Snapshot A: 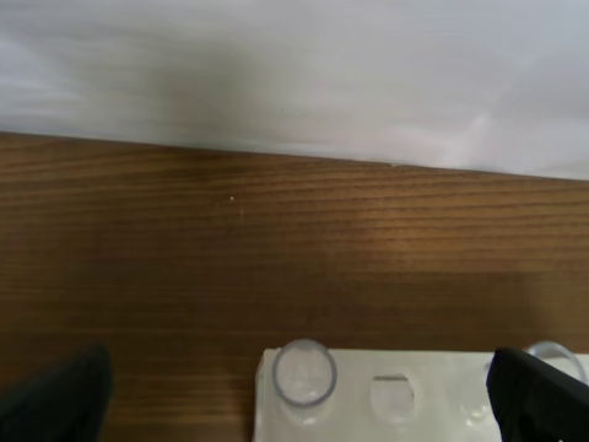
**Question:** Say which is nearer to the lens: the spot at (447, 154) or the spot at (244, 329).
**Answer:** The spot at (244, 329).

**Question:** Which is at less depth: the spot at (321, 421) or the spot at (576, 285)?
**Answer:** The spot at (321, 421).

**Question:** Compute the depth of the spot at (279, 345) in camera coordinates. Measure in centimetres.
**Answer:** About 22.9 cm.

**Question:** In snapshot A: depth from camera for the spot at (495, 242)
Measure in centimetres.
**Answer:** About 27.5 cm.

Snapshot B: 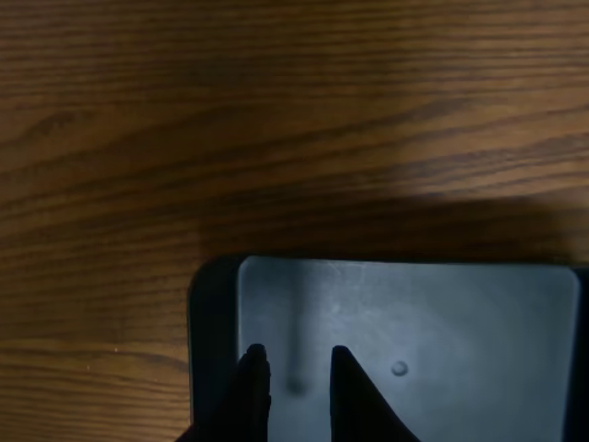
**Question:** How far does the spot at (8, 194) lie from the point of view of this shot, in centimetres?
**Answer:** About 20.8 cm.

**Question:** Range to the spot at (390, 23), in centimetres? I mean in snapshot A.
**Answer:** About 18.7 cm.

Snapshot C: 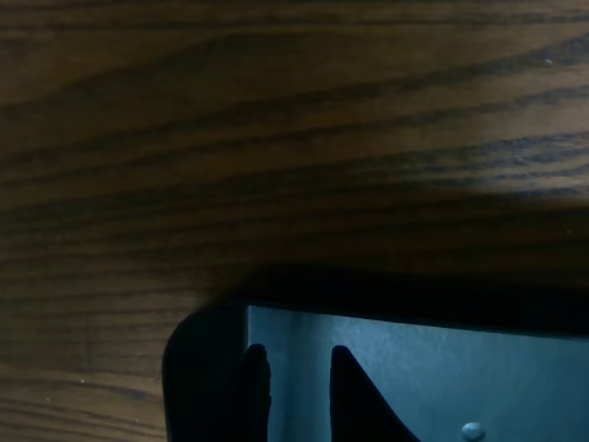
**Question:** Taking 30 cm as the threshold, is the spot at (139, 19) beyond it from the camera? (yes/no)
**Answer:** No.

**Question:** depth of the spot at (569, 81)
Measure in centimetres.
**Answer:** About 11.1 cm.

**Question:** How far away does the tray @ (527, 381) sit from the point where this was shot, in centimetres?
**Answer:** About 13.4 cm.

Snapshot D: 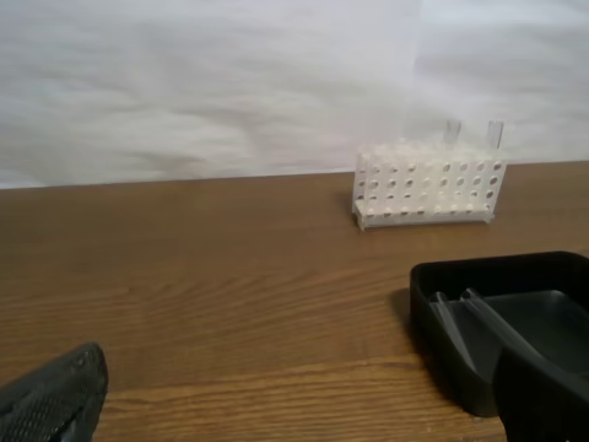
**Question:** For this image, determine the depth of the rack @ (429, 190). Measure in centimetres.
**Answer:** About 48.1 cm.

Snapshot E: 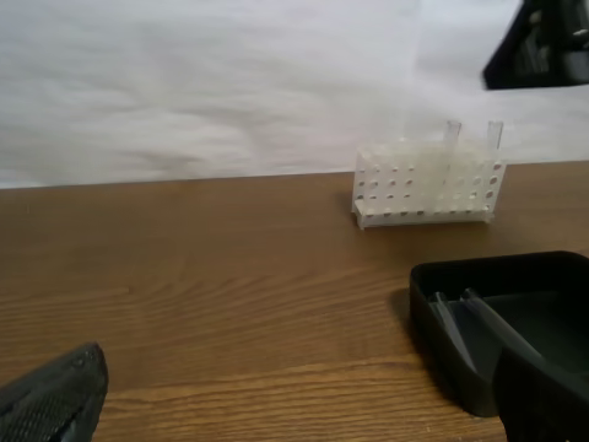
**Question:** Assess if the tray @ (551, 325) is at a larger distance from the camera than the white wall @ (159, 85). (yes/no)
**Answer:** No.

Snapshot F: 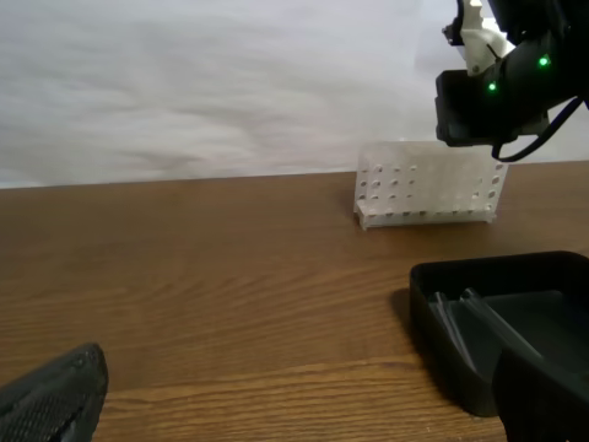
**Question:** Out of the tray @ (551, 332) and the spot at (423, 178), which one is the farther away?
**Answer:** The spot at (423, 178).

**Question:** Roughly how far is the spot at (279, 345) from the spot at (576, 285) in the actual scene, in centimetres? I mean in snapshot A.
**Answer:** About 20.9 cm.

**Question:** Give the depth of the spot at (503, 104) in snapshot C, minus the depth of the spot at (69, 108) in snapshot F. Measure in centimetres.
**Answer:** -43.7 cm.

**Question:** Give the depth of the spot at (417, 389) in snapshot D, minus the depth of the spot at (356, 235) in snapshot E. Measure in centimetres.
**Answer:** -19.3 cm.

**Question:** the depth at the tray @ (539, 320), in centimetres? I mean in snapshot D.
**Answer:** About 35.5 cm.

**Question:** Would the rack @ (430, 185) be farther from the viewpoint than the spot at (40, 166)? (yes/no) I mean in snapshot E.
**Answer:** No.

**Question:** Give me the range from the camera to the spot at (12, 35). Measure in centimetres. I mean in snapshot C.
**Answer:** About 12.7 cm.

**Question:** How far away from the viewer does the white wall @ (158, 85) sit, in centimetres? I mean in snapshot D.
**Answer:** About 55.2 cm.

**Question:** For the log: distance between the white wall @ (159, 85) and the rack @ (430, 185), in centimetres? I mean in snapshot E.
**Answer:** About 38.6 cm.

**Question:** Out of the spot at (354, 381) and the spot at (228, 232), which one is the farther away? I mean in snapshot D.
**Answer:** The spot at (228, 232).

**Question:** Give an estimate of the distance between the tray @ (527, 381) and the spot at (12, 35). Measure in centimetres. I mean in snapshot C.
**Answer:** About 20.5 cm.

